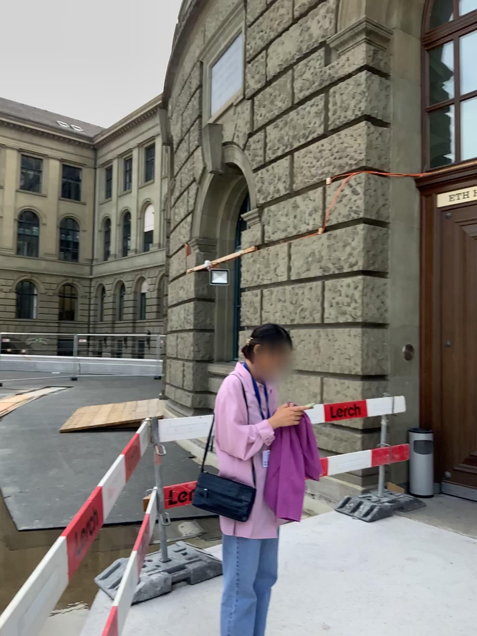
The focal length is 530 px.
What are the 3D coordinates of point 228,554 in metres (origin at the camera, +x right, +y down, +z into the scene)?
(-0.05, 1.06, 2.37)

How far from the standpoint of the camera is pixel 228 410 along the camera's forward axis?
92.4 inches

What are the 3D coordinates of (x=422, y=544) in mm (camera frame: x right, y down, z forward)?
(1368, 1705, 3969)

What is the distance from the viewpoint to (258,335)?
2408 mm

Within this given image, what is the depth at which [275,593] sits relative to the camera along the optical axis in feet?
10.4

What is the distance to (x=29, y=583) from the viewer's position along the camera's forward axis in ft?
4.26

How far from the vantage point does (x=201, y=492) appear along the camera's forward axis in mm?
2314

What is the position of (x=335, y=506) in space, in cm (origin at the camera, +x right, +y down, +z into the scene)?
(86, 171, 475)

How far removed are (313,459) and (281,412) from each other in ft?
1.09

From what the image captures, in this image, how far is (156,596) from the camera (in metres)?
3.17

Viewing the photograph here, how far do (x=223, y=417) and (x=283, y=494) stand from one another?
0.43 m

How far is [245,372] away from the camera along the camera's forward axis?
245cm

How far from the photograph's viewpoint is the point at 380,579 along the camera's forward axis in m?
3.40

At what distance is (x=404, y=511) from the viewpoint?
4.64 m
